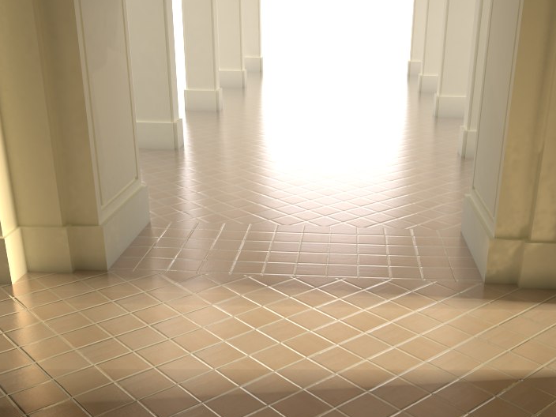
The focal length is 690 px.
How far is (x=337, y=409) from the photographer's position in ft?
14.0

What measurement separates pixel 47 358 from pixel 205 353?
1.11 metres

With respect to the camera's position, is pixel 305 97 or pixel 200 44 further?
pixel 305 97

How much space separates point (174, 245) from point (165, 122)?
467cm

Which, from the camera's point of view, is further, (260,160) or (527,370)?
(260,160)

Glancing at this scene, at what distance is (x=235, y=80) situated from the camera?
18.8 meters

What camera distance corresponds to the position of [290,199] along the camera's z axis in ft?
28.9

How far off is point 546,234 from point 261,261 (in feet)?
8.74

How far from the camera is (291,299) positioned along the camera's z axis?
19.3 feet

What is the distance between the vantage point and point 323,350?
16.5 ft

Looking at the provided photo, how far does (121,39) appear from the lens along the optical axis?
280 inches

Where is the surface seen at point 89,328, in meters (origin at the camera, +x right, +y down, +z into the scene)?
(-1.46, 0.93, 5.41)

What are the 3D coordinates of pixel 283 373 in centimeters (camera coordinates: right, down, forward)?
(3, 114, 471)

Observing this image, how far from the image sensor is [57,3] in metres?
5.94

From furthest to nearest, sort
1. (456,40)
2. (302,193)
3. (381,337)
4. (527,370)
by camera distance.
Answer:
1. (456,40)
2. (302,193)
3. (381,337)
4. (527,370)

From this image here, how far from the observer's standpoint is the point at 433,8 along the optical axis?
17.8 m

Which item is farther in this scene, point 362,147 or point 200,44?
point 200,44

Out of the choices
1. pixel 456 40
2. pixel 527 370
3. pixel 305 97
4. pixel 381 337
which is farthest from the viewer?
pixel 305 97

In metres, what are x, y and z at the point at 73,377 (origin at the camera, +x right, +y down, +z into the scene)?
(-1.38, 1.15, 4.69)

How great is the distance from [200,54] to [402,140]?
4.98 m

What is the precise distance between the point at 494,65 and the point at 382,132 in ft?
21.5

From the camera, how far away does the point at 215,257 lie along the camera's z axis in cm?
685

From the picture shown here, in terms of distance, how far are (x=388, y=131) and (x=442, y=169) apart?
2976mm
